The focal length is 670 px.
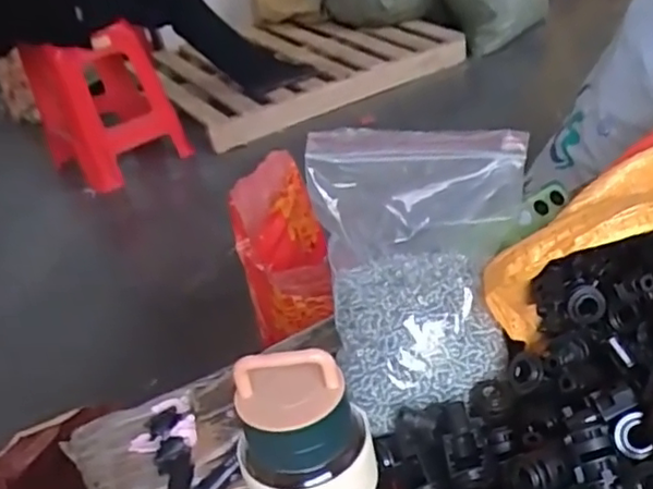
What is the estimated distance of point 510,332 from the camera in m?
0.440

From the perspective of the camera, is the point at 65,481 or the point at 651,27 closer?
the point at 65,481

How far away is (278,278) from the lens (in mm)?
791

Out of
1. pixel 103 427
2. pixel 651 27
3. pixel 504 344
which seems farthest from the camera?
pixel 651 27

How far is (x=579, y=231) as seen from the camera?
1.231 ft

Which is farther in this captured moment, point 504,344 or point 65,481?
point 65,481

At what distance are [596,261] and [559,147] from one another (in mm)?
706

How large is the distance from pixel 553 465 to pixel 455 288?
0.136 meters

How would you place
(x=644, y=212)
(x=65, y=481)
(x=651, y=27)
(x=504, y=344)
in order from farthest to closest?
(x=651, y=27), (x=65, y=481), (x=504, y=344), (x=644, y=212)

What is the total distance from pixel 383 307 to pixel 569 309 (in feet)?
0.461

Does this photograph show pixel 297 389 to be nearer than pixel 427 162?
Yes

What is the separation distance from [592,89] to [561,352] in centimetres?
81.0

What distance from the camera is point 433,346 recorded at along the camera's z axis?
1.399 ft

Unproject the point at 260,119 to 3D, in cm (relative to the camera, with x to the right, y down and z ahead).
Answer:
(-25.4, -50.1, 294.0)

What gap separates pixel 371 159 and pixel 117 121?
8.291 ft

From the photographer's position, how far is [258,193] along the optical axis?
3.035ft

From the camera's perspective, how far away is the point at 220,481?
440mm

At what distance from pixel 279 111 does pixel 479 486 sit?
260.2 centimetres

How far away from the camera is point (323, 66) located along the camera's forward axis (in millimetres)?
2881

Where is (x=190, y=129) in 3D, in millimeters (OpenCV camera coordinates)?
(-505, -431, 2807)

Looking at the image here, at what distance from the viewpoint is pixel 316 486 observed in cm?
36.7

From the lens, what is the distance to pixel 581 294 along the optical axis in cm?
46.4

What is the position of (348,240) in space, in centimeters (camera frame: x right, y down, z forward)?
(1.6, -0.2, 47.2)
